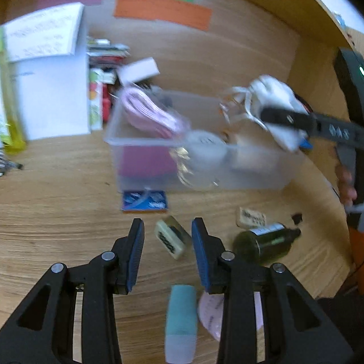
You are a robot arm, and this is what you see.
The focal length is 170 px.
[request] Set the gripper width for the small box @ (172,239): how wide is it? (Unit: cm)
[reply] 2.5 centimeters
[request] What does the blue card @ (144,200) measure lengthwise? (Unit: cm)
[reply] 4.9 centimeters
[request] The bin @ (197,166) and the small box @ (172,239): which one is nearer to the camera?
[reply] the small box
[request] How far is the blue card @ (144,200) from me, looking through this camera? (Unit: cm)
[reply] 18.5 centimeters
